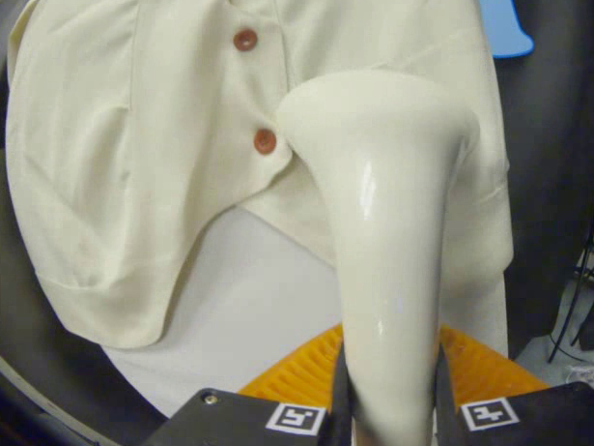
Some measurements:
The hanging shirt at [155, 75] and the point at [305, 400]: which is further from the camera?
hanging shirt at [155, 75]

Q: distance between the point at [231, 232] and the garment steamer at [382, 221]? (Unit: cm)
11.5

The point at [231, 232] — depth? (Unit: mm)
196

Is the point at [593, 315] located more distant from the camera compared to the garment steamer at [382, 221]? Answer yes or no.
Yes.

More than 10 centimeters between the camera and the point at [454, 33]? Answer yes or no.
Yes.

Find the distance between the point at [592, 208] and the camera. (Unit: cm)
61.0

